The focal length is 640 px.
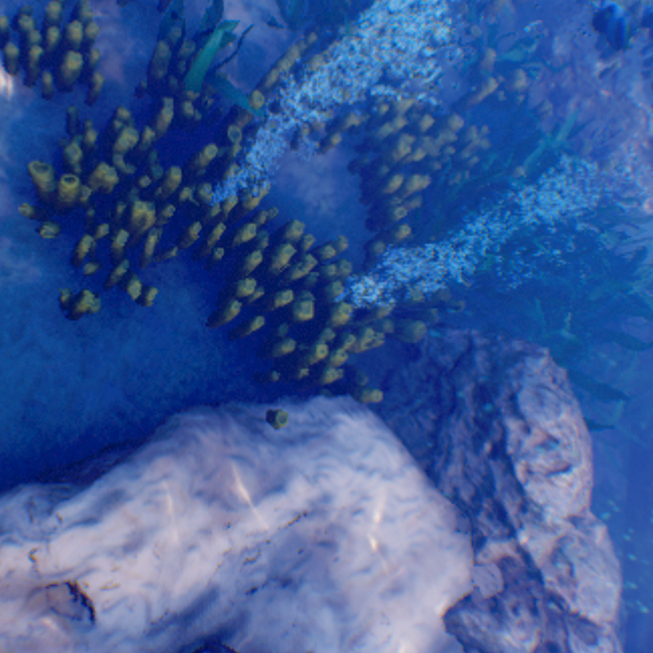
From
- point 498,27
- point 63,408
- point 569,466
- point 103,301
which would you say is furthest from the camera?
point 498,27

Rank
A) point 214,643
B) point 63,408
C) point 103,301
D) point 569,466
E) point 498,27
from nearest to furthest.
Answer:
point 214,643 < point 63,408 < point 103,301 < point 569,466 < point 498,27

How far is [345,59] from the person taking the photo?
278 inches

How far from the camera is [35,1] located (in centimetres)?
533

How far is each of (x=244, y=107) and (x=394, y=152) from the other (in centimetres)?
167

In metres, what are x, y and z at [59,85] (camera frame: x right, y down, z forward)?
(-2.34, -2.12, 5.18)

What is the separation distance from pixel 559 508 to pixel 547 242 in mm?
3490

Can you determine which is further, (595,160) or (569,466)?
(595,160)

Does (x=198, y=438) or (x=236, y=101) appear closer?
(x=198, y=438)

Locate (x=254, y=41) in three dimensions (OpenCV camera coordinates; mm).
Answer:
(-786, -3072, 6660)

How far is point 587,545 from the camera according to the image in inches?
227

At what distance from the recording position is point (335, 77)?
7180 millimetres

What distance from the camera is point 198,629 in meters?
4.45

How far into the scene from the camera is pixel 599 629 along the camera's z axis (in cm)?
571

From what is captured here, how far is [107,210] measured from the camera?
5.11 m

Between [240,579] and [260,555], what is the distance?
8.4 inches

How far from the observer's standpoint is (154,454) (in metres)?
4.12

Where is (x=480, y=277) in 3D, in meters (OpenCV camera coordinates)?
(1.61, -0.58, 7.46)

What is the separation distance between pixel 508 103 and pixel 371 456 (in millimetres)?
4932

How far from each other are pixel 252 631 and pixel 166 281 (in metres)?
2.78

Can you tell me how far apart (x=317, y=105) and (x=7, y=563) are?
5.31 meters

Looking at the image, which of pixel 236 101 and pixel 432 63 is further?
pixel 432 63

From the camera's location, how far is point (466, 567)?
18.6ft
